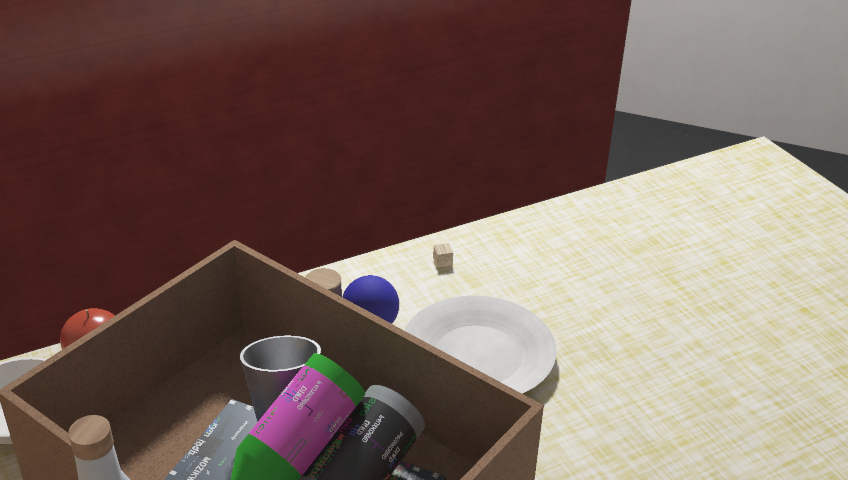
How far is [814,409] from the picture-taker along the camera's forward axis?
1.16 meters

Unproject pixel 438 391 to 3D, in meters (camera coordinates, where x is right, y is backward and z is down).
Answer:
(0.014, -1.065, 0.149)

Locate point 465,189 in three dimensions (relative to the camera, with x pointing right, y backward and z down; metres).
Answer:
(0.073, -1.893, -0.088)

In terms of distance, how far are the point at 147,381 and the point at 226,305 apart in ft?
0.40

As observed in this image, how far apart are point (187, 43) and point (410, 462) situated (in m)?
0.71

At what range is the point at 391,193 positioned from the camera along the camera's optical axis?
1.82 m

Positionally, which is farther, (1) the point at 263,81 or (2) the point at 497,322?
(1) the point at 263,81

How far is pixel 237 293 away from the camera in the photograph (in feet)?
3.96

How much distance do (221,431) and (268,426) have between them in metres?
0.15

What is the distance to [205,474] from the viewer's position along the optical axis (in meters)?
1.03

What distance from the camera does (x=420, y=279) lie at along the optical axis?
4.341 feet

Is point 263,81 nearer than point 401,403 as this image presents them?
No

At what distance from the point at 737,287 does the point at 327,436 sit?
1.993 feet

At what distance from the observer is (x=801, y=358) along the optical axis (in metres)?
1.22

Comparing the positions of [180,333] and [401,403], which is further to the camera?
[180,333]

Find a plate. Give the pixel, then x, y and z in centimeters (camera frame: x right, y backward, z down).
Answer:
(489, 338), at (7.5, -123.3, 11.2)

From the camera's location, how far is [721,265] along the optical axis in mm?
1359

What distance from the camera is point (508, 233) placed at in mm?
1404
